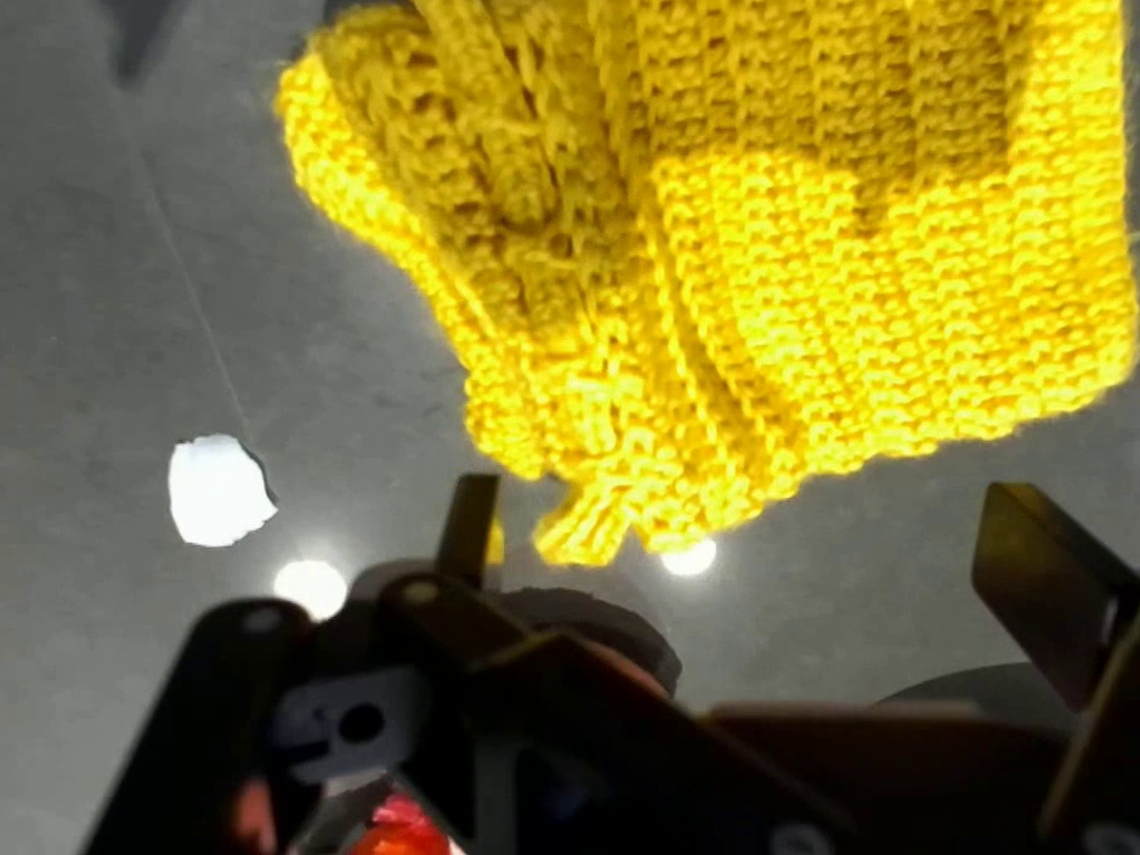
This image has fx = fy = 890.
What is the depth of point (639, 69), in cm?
22.1
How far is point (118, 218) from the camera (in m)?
0.26
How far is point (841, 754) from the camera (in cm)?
8.9
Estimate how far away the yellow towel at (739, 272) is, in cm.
24.9
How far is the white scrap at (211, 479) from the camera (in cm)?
31.6
